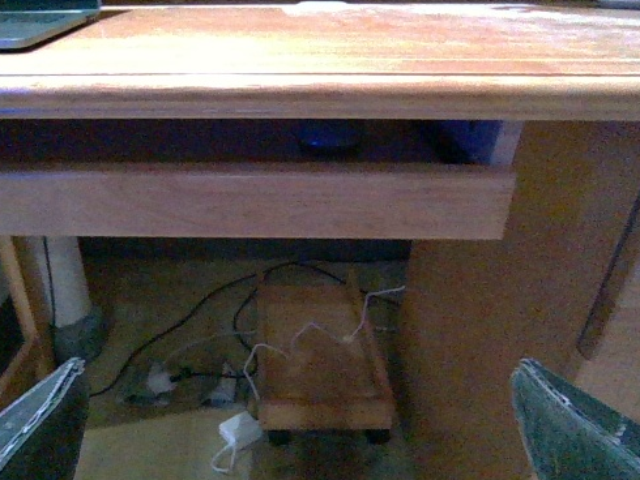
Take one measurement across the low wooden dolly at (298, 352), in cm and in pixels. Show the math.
Physical span ≈ 25.2 cm
Opposite edges: (252, 352), (383, 353)
Apparent span = √((383 − 252)² + (353 − 352)²) = 131 px
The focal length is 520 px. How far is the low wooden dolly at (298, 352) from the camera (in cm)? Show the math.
Distance = focal length × physical span ÷ apparent span = 520 × 25.2 ÷ 131 = 100.0 cm
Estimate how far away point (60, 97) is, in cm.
31.6
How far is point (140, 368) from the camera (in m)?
1.102
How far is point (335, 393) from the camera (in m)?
0.938
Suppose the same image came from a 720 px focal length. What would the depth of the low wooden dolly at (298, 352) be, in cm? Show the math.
Distance = focal length × physical span ÷ apparent span = 720 × 25.2 ÷ 131 = 138.5 cm
